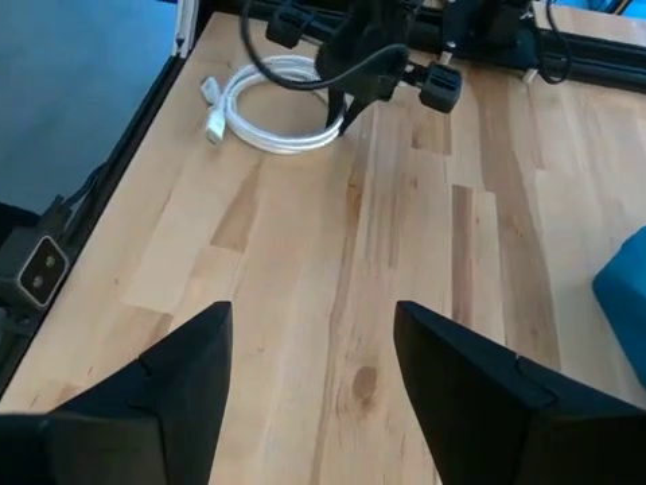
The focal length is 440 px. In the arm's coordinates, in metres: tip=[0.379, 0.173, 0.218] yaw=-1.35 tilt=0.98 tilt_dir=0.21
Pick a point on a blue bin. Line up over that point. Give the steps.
Blue bin: at (645, 309)
Going straight down, the gripper lands at: (288, 466)
Offset right in the picture ~ 0.268 m
Offset up in the picture ~ 0.102 m
Picture right, in the arm's axes = (cos(yaw), sin(yaw)) = (cos(-1.35), sin(-1.35)) = (0.219, -0.976)
Picture up, in the arm's axes = (-sin(yaw), cos(yaw)) = (0.976, 0.219)
Move = offset right * picture right + offset up * picture up = 0.268 * (0.219, -0.976) + 0.102 * (0.976, 0.219) = (0.158, -0.239) m
New position = tip + move = (0.379, 0.173) + (0.158, -0.239) = (0.537, -0.066) m
Distance to move = sqrt(0.158**2 + (-0.239)**2) = 0.287 m
Lined up to begin with (within 0.02 m)? 0.287 >= 0.02, so no
